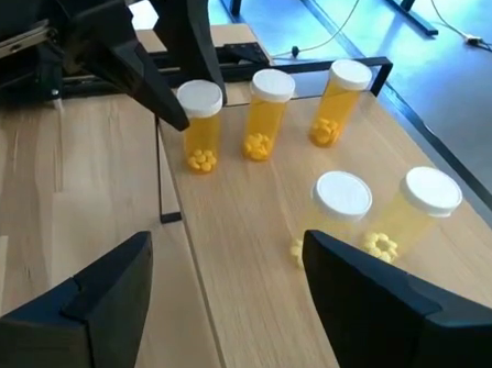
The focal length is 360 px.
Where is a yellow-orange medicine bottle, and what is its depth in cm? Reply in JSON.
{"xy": [350, 74], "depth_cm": 23.2}
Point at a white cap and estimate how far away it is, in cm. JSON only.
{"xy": [430, 189], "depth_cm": 17.1}
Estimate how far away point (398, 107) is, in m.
1.963
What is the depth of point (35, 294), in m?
0.334
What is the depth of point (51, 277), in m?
0.346
